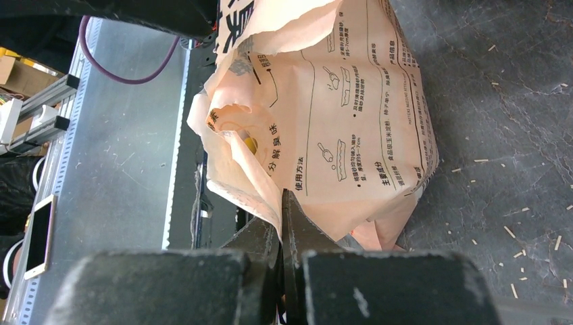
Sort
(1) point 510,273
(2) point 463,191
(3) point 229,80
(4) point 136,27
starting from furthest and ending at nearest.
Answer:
(4) point 136,27
(2) point 463,191
(1) point 510,273
(3) point 229,80

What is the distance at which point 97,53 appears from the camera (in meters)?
0.68

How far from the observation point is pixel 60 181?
1.986 ft

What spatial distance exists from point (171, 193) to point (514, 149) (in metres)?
0.39

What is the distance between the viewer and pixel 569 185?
20.1cm

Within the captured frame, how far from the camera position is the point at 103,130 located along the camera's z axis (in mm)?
567

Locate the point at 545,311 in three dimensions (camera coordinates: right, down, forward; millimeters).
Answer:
(172, 98, 191)

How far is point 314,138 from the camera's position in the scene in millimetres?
152

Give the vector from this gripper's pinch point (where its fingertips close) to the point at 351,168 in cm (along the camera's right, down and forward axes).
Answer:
(3.6, -1.5, 0.1)

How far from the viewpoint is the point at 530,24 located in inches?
9.40

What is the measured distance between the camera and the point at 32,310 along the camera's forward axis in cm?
52.2

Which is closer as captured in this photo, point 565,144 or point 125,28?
point 565,144

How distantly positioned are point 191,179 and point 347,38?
29.0 centimetres

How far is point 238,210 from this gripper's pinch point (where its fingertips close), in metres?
0.21

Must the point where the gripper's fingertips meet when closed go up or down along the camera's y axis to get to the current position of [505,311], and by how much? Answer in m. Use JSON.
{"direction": "down", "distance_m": 0.085}

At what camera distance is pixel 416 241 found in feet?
0.79

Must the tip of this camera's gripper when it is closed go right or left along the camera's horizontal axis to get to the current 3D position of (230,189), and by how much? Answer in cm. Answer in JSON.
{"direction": "left", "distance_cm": 1.9}

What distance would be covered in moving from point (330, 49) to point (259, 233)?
126 mm

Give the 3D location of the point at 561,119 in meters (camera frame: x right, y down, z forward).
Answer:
(0.204, -0.032, 0.213)

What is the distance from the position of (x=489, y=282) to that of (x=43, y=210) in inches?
29.82

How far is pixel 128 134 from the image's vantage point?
51.3 centimetres

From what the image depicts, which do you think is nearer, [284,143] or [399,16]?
[284,143]

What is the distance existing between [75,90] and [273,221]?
0.79 metres

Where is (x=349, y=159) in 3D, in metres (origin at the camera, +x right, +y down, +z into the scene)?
(0.033, -0.002, 0.152)

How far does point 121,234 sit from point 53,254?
214 mm

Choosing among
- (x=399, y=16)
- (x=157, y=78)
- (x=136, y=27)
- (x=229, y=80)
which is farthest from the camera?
(x=136, y=27)
